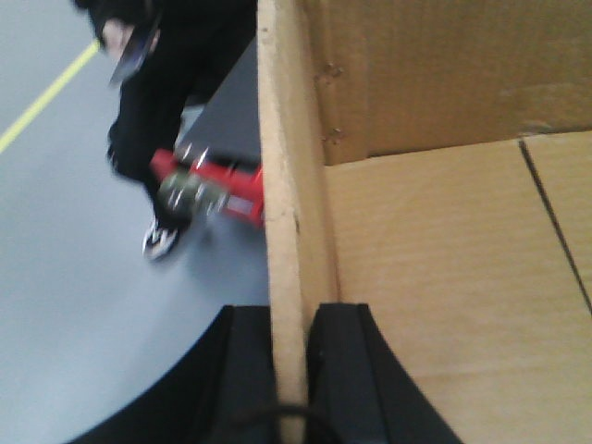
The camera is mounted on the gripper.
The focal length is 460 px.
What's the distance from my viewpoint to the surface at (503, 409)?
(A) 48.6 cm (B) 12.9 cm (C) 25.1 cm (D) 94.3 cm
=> C
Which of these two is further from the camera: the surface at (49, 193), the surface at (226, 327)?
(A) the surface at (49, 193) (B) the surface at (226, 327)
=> A
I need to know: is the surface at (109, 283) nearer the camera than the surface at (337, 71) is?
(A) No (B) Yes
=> A
